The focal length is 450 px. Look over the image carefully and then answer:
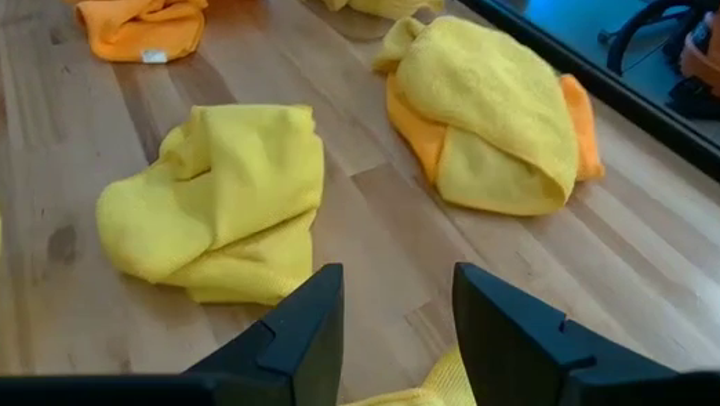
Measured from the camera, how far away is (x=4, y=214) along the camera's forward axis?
0.30 metres

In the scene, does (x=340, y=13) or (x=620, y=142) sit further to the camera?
(x=340, y=13)

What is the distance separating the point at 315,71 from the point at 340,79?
27 millimetres

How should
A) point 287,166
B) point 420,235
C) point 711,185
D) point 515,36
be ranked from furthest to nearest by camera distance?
point 515,36
point 711,185
point 420,235
point 287,166

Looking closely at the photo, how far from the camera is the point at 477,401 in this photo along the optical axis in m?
0.09

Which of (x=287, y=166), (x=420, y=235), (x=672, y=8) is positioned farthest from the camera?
(x=672, y=8)

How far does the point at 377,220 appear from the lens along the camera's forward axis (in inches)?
12.67

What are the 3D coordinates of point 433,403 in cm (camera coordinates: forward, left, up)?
(21.4, -3.6, -9.7)

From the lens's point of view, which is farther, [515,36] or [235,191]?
[515,36]

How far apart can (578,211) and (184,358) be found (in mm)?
294

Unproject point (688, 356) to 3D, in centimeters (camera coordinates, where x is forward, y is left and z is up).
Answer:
(26.8, -20.1, -9.4)

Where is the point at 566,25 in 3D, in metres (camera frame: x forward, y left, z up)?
(2.477, -1.151, 0.989)

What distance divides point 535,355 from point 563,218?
29.9 cm

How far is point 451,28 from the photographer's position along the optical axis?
16.40 inches

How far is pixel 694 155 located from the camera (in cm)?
39.6

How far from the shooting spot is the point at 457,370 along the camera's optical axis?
0.798ft

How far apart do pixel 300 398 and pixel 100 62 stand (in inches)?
18.36

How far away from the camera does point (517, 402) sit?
7.2 centimetres

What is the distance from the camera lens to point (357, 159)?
362 mm

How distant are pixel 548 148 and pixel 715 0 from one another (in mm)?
2332

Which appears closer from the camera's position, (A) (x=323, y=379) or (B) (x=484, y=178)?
(A) (x=323, y=379)

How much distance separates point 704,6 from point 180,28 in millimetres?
2432

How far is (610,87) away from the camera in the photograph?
17.36 inches
